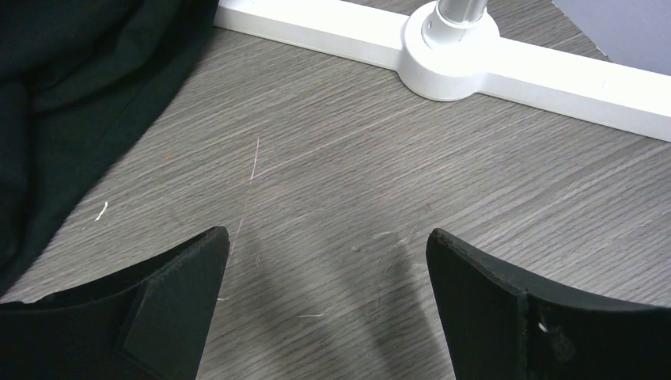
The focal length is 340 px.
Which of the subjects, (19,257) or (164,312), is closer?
(164,312)

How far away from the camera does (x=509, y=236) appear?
0.182 metres

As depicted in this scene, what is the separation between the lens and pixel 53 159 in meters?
0.187

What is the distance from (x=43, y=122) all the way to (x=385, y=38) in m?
0.210

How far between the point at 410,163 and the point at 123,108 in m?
0.172

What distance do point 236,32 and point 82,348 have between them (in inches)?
9.01

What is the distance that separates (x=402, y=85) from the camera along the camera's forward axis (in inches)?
8.66

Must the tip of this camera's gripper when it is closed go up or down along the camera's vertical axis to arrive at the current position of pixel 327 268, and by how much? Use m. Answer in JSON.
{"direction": "down", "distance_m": 0.021}

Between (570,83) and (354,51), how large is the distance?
0.418 ft

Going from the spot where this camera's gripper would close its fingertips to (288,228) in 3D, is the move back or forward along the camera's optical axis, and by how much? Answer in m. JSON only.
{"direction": "forward", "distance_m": 0.038}

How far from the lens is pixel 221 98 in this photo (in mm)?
221

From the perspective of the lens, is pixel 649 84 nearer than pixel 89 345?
No

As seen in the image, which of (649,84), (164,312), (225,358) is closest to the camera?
(164,312)

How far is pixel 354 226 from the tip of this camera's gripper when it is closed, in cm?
4.1

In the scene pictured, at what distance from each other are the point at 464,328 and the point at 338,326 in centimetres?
7.6

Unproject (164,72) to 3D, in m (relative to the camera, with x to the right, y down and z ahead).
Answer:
(-0.102, -0.074, 0.207)

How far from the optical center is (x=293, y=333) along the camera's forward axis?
6.61 inches

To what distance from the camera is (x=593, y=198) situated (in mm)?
188

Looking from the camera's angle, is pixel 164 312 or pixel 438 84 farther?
pixel 438 84

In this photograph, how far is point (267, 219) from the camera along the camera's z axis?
0.623 ft

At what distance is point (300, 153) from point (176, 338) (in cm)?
12.6

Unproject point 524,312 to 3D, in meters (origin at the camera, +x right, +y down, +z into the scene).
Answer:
(0.042, 0.026, 0.074)

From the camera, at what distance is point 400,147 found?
204 millimetres

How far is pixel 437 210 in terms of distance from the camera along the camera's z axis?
18.8 centimetres

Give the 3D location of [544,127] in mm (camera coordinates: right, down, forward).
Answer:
(128, -40, 205)

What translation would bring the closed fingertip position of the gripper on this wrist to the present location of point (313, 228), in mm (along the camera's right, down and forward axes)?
(-7, 1, 38)

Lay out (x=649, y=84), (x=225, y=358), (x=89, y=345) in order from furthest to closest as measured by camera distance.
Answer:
(x=649, y=84)
(x=225, y=358)
(x=89, y=345)
